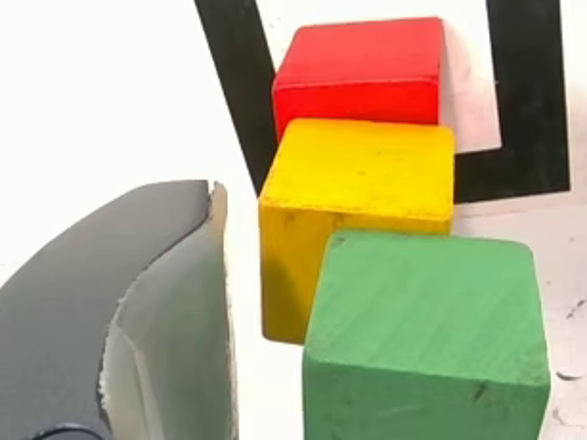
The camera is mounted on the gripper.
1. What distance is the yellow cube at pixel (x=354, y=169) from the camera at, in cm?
16.4 centimeters
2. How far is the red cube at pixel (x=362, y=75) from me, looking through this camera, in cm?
18.4 centimeters
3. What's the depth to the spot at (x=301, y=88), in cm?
18.5 centimeters
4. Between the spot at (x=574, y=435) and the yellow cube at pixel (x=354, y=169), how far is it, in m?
0.184 meters
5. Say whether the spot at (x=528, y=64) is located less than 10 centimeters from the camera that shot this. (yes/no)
No
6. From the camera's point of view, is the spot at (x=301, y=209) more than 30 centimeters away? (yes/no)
No
